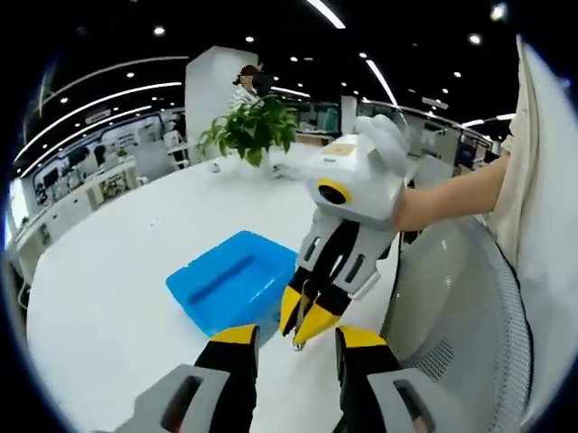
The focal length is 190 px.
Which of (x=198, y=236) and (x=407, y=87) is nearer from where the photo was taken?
(x=198, y=236)

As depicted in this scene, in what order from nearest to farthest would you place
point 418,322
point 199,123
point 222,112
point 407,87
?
point 418,322
point 222,112
point 199,123
point 407,87

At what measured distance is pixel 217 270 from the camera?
0.942ft

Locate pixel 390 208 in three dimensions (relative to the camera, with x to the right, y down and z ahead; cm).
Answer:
(6.8, -1.9, 13.0)

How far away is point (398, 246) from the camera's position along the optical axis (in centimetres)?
38.7

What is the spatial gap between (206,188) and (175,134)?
2728 mm

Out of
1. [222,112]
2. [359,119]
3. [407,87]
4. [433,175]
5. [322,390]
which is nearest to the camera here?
[359,119]

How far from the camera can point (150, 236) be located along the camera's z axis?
1.249ft

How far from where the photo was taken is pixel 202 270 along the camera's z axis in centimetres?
26.2

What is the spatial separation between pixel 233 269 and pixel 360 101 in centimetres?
503.3

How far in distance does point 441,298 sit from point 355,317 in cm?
13.7

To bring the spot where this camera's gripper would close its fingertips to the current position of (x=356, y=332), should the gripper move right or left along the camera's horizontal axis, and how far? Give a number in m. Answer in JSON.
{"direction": "right", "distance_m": 0.027}

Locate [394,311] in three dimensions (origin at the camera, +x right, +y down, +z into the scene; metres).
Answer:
(0.150, 0.124, 0.259)

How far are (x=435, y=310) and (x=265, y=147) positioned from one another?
0.687 m

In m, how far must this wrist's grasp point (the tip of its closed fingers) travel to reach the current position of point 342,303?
0.045

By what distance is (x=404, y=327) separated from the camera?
229mm

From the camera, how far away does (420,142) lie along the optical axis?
3.631 m

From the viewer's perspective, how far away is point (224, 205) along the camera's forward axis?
0.529 m

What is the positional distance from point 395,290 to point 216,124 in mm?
803

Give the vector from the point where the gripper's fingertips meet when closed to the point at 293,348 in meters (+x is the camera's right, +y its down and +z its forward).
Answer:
(-0.011, 0.083, 0.090)

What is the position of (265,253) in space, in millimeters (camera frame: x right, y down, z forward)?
(-57, 32, 318)

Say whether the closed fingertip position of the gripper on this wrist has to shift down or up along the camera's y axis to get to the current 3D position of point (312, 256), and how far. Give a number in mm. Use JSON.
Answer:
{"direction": "up", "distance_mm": 37}

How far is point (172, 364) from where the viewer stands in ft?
0.521

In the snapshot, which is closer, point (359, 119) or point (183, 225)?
point (359, 119)

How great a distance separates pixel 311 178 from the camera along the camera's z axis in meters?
0.135

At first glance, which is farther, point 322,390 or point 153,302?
point 153,302

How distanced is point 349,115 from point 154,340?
5156 millimetres
